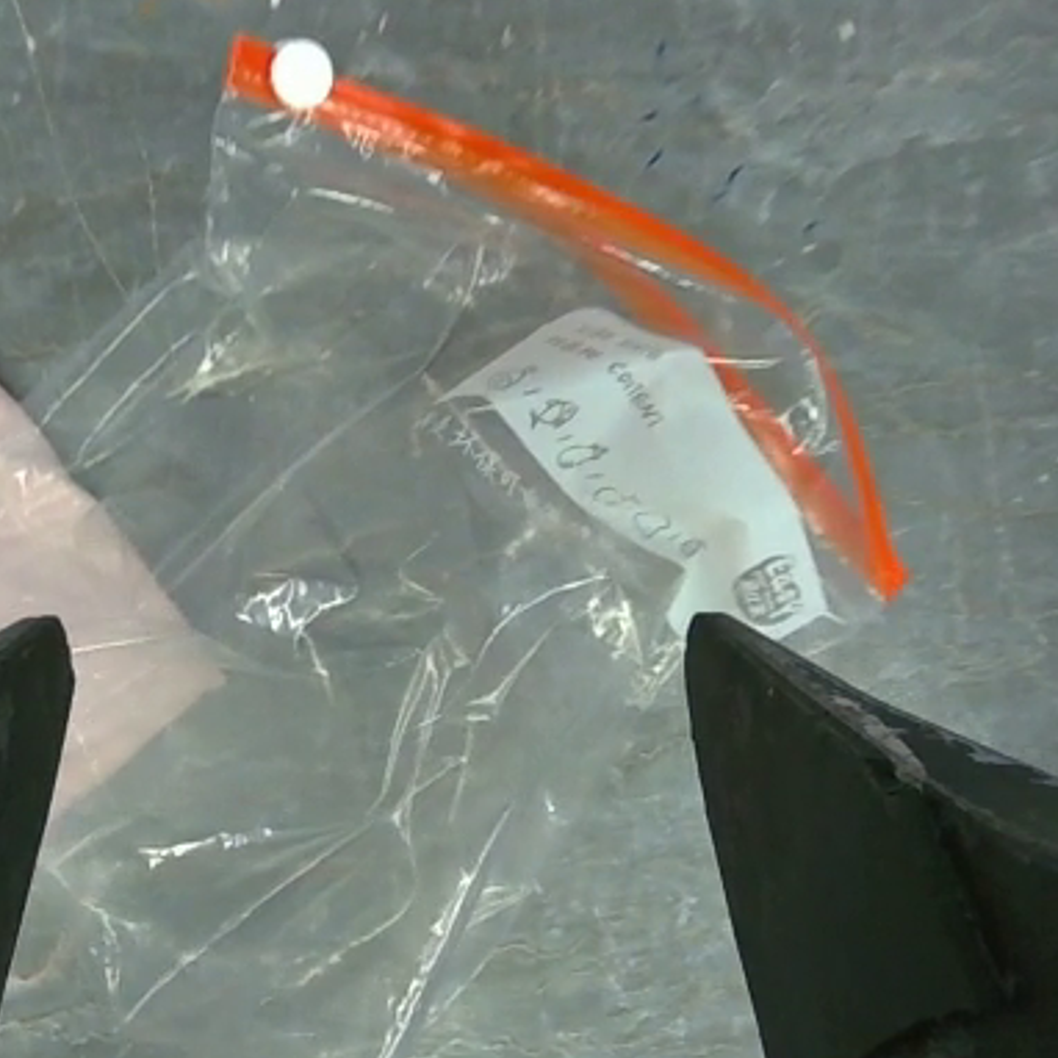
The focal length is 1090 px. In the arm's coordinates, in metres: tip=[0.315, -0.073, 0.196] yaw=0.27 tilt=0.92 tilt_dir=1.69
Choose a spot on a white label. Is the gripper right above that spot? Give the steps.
White label: at (621, 405)
Going straight down, the gripper lands at: (261, 581)
Gap right in the picture ≈ 0.090 m
Gap up in the picture ≈ 0.047 m
Picture right, in the arm's axes = (cos(yaw), sin(yaw)) = (cos(0.27), sin(0.27)) = (0.964, 0.267)
Picture up, in the arm's axes = (-sin(yaw), cos(yaw)) = (-0.267, 0.964)
Move = gap right × picture right + gap up × picture up = 0.090 × (0.964, 0.267) + 0.047 × (-0.267, 0.964) = (0.074, 0.069) m
New position = tip + move = (0.315, -0.073) + (0.074, 0.069) = (0.389, -0.004) m
Length of the move = √(0.074² + 0.069²) = 0.101 m
Lined up (within 0.02 m)? 0.101 ≥ 0.02, so no
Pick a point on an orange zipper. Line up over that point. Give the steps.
Orange zipper: at (596, 222)
Going straight down, the gripper lands at: (261, 581)
Gap right in the picture ≈ 0.103 m
Gap up in the picture ≈ 0.109 m
Picture right, in the arm's axes = (cos(yaw), sin(yaw)) = (cos(0.27), sin(0.27)) = (0.964, 0.267)
Picture up, in the arm's axes = (-sin(yaw), cos(yaw)) = (-0.267, 0.964)
Move = gap right × picture right + gap up × picture up = 0.103 × (0.964, 0.267) + 0.109 × (-0.267, 0.964) = (0.070, 0.133) m
New position = tip + move = (0.315, -0.073) + (0.070, 0.133) = (0.385, 0.060) m
Length of the move = √(0.070² + 0.133²) = 0.150 m
Lined up already (within 0.02 m)? 0.150 ≥ 0.02, so no
